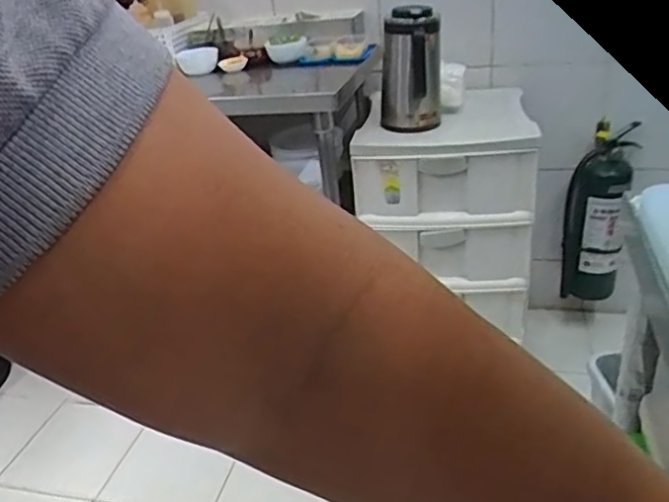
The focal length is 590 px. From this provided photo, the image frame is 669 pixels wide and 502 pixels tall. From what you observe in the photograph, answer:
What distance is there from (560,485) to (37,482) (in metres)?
1.684

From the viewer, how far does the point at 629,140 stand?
170.7 cm

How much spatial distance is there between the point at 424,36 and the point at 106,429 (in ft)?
4.284

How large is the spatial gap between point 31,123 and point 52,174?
1.2 centimetres

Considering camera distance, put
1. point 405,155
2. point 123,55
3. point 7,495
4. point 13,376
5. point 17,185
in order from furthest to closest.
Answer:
point 13,376 > point 7,495 > point 405,155 > point 123,55 > point 17,185

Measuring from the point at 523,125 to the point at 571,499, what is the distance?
4.569 ft

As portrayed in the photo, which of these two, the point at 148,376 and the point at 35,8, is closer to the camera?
the point at 35,8

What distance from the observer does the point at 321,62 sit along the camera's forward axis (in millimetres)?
1562

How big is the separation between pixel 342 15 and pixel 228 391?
1.672 m

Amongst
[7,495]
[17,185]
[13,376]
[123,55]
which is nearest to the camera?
[17,185]

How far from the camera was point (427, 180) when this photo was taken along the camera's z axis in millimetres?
1385

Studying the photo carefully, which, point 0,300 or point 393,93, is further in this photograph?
point 393,93

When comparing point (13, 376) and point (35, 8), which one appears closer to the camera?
point (35, 8)

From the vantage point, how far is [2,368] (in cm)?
186.7

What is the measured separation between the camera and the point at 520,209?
1359mm

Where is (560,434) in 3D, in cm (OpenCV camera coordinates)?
(7.1, 5.8, 18.8)

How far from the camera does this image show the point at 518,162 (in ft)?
4.345

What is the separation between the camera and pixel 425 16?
4.311 ft

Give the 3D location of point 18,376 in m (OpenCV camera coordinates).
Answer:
(-0.993, 0.392, 1.864)

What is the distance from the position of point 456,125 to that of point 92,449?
1278 mm

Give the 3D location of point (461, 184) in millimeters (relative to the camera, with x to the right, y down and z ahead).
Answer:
(293, -153, 1365)

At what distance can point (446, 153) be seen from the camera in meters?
1.311

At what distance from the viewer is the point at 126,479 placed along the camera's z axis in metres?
1.490
